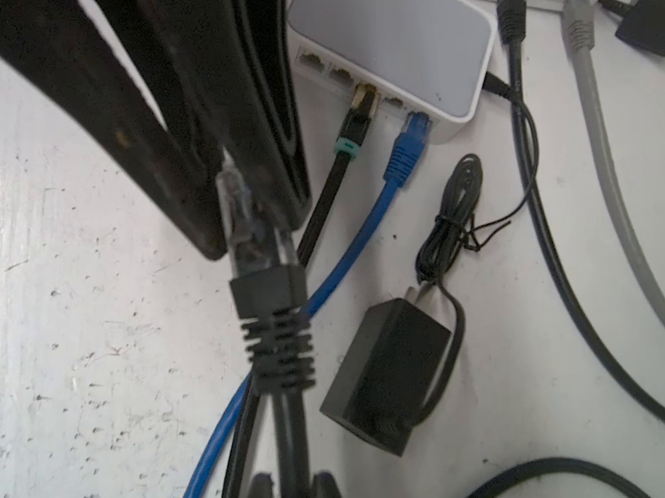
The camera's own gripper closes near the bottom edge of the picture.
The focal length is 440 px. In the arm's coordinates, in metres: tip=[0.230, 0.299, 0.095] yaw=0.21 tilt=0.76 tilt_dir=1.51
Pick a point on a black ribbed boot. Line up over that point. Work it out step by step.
Black ribbed boot: at (275, 326)
Spot straight below the gripper: (286, 493)
Gap right in the picture ≈ -0.008 m
Gap up in the picture ≈ 0.031 m
Picture right, in the arm's axes = (cos(yaw), sin(yaw)) = (cos(0.21), sin(0.21)) = (0.978, 0.208)
Picture up, in the arm's axes = (-sin(yaw), cos(yaw)) = (-0.208, 0.978)
Move = gap right × picture right + gap up × picture up = -0.008 × (0.978, 0.208) + 0.031 × (-0.208, 0.978) = (-0.014, 0.029) m
New position = tip + move = (0.230, 0.299) + (-0.014, 0.029) = (0.216, 0.328) m
Length of the move = √((-0.014)² + 0.029²) = 0.032 m
Already lined up (within 0.02 m)? 0.032 ≥ 0.02, so no
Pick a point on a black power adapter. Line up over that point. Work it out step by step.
Black power adapter: at (388, 370)
Spot straight below the gripper: (286, 493)
Gap right in the picture ≈ 0.051 m
Gap up in the picture ≈ 0.023 m
Picture right, in the arm's axes = (cos(yaw), sin(yaw)) = (cos(0.21), sin(0.21)) = (0.978, 0.208)
Picture up, in the arm's axes = (-sin(yaw), cos(yaw)) = (-0.208, 0.978)
Move = gap right × picture right + gap up × picture up = 0.051 × (0.978, 0.208) + 0.023 × (-0.208, 0.978) = (0.045, 0.033) m
New position = tip + move = (0.230, 0.299) + (0.045, 0.033) = (0.275, 0.332) m
Length of the move = √(0.045² + 0.033²) = 0.056 m
Already lined up (within 0.02 m)? 0.056 ≥ 0.02, so no
